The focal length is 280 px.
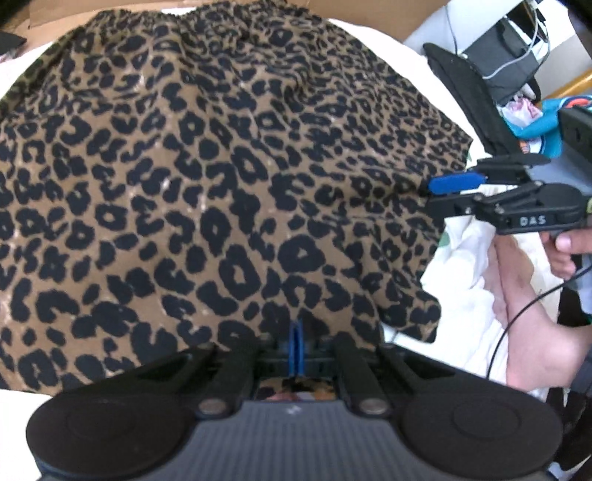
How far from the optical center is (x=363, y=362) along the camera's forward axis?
3.23 inches

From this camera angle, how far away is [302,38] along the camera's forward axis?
0.263 metres

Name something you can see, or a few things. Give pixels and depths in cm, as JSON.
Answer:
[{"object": "white bedding", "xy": [459, 252], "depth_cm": 27.7}]

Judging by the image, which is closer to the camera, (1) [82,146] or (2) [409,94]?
(1) [82,146]

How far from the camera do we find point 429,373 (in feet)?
0.245

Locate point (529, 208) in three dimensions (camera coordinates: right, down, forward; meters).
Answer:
(0.196, -0.042, 0.165)

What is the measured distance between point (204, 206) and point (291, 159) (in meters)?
0.087

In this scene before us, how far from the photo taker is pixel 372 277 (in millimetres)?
209

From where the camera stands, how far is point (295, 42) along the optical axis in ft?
0.835

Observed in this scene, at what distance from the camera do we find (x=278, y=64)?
24.3 cm

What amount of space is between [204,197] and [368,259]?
13.3cm

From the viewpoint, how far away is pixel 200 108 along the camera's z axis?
18.9 centimetres

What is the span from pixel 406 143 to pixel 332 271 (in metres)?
0.206

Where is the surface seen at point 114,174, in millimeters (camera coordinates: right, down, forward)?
(-135, -63, 165)

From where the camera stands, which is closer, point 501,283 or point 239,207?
point 239,207

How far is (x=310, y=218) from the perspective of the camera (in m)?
0.213

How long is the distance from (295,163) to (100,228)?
0.538 ft

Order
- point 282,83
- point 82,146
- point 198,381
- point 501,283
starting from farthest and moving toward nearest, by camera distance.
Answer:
point 501,283 > point 282,83 > point 82,146 > point 198,381
